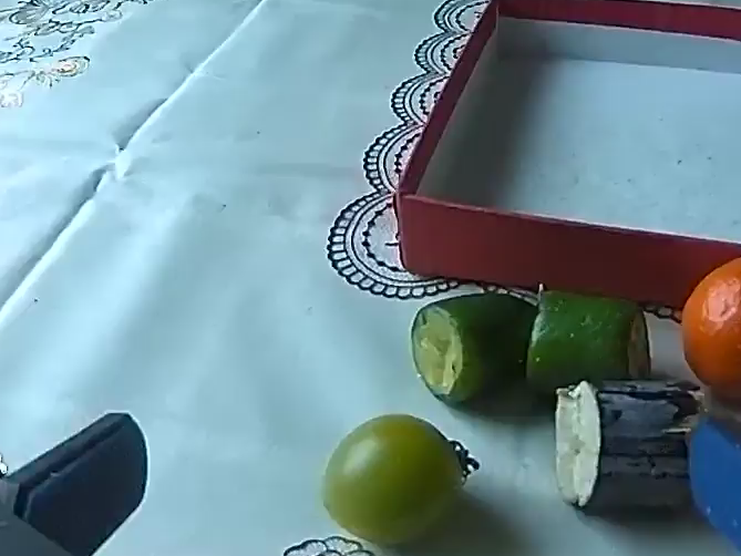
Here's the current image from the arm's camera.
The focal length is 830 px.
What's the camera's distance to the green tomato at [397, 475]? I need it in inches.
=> 7.7 in
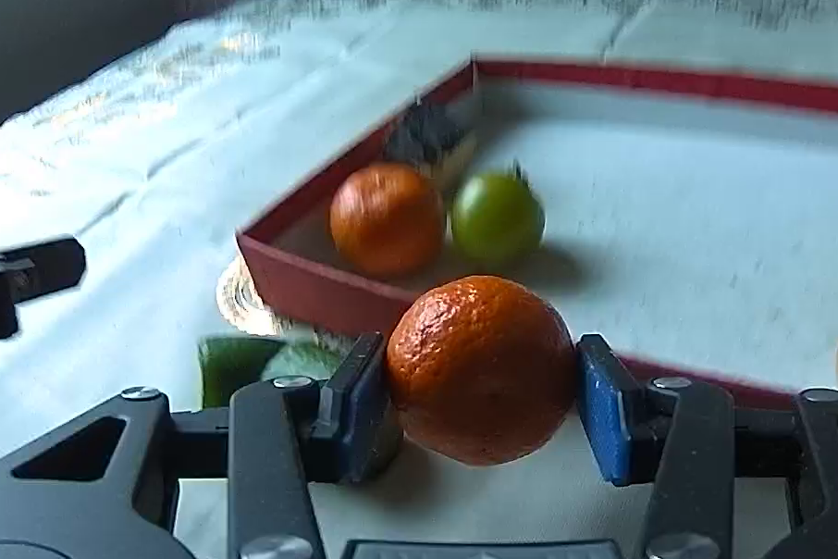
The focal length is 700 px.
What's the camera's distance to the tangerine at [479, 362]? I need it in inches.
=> 4.6 in
